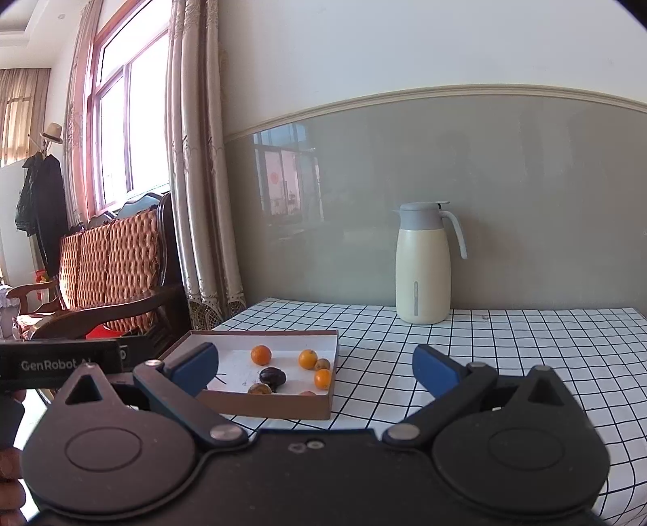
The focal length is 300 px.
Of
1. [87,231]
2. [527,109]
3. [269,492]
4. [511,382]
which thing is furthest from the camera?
[87,231]

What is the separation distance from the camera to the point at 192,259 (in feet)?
2.929

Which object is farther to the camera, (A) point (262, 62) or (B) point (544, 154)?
(A) point (262, 62)

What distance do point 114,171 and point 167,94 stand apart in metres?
1.006

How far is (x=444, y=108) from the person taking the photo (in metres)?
0.610

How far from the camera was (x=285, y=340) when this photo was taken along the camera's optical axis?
1.931 ft

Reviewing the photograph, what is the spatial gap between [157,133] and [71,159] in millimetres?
926

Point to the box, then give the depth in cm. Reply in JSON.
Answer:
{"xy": [266, 404], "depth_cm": 39.1}

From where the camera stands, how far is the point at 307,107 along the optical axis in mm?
768

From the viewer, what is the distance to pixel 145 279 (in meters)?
0.977

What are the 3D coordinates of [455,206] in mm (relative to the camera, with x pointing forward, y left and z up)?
(662, -333, 165)

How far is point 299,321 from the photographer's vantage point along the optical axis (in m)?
0.745

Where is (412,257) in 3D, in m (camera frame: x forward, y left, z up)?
(0.625, -0.204, 0.038)

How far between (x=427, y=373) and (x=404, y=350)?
18.38 inches

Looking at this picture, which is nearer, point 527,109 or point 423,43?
point 527,109

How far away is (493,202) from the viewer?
0.617 metres

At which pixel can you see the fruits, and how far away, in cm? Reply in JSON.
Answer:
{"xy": [261, 354], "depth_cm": 53.9}

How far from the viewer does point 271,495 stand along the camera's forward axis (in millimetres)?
40

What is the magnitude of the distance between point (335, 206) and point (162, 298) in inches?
24.48
